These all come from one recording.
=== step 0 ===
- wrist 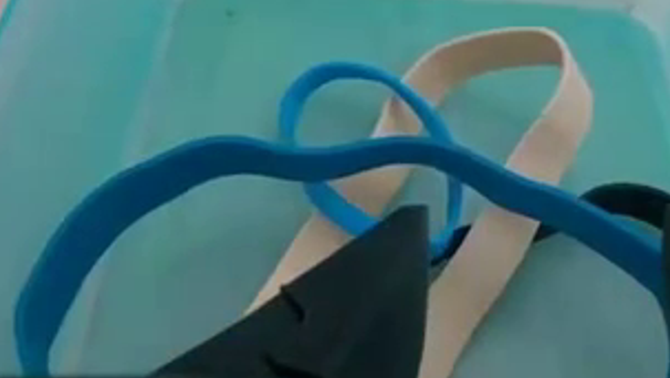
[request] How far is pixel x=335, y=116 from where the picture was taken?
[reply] Roughly 21.8 centimeters from the viewpoint.
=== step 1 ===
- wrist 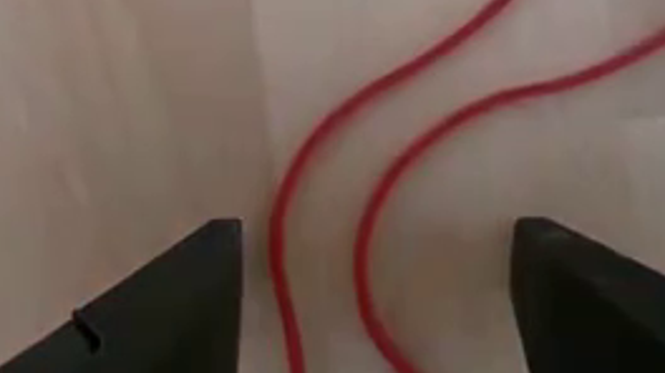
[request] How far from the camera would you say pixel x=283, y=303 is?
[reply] About 11.1 centimeters from the camera.
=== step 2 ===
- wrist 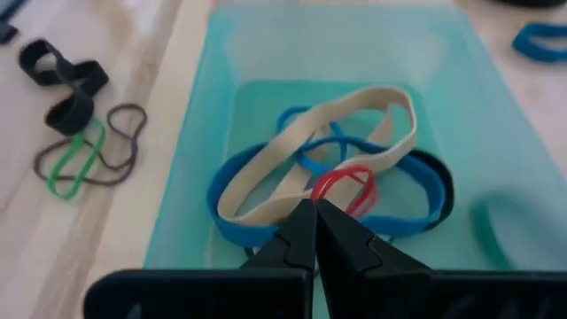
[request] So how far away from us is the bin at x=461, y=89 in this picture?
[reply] Roughly 20.6 centimeters from the viewpoint.
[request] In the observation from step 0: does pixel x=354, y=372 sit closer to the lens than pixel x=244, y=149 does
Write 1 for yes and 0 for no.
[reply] 1
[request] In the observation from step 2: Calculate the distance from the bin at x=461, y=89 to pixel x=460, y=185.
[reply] That's roughly 7.0 centimeters.
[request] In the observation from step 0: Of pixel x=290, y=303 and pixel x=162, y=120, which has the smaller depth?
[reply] Pixel x=290, y=303, it seems.
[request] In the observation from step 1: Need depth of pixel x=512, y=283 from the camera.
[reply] I'd estimate 11.0 centimeters.
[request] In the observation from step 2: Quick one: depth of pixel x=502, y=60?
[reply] The depth is 28.2 centimeters.
